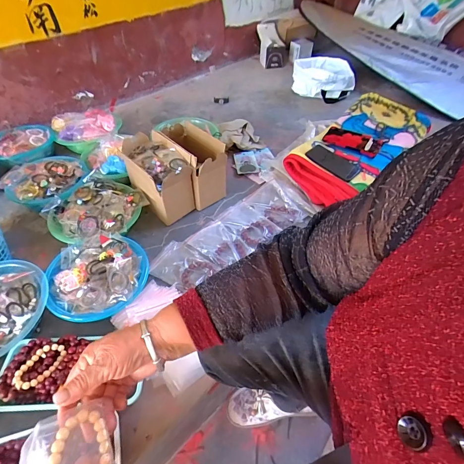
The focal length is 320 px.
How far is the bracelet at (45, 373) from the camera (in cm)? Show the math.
Opposite edges: (17, 390), (62, 344)
Real size ~ 11.5 cm
Size in the image = sqrt((62 - 17)**2 + (390 - 344)**2) = 64 px
Distance = focal length * real size / size in the image = 320 * 11.5 / 64 = 57.5 cm
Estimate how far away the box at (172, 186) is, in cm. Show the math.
Opposite edges: (130, 137), (191, 211)
Real size ~ 27.8 cm
Size in the image = sqrt((191 - 130)**2 + (211 - 137)**2) = 96 px
Distance = focal length * real size / size in the image = 320 * 27.8 / 96 = 92.7 cm
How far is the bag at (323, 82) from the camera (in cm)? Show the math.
Opposite edges: (292, 79), (355, 79)
Real size ~ 28.6 cm
Size in the image = 355 - 292 = 63 px
Distance = focal length * real size / size in the image = 320 * 28.6 / 63 = 145.3 cm
